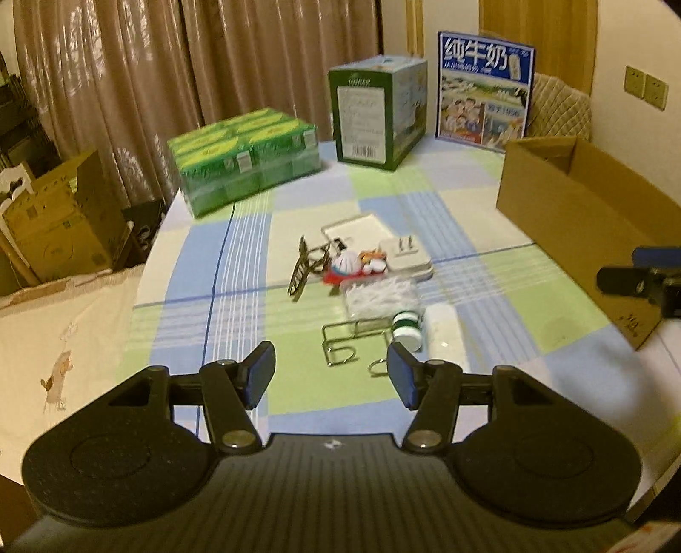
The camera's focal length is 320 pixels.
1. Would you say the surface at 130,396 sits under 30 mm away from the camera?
no
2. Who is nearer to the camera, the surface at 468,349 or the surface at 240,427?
the surface at 240,427
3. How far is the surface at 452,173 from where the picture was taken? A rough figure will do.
588 mm
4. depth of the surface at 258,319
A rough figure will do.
364 mm
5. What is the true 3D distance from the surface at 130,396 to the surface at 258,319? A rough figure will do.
292 mm
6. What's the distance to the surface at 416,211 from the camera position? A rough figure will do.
498 mm
